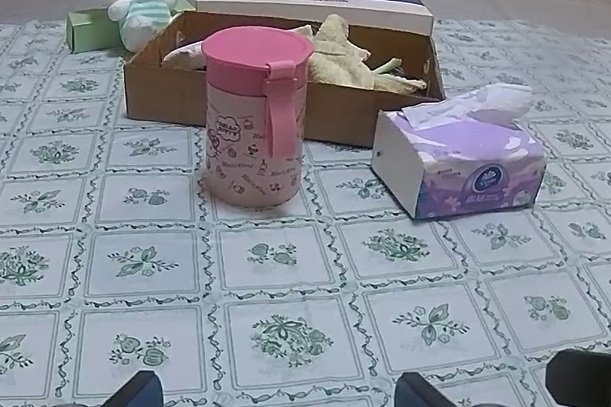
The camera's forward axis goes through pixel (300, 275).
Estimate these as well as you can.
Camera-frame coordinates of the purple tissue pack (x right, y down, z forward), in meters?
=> (0.154, -0.069, 0.456)
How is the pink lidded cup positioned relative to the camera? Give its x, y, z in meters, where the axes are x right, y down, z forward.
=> (-0.014, -0.101, 0.441)
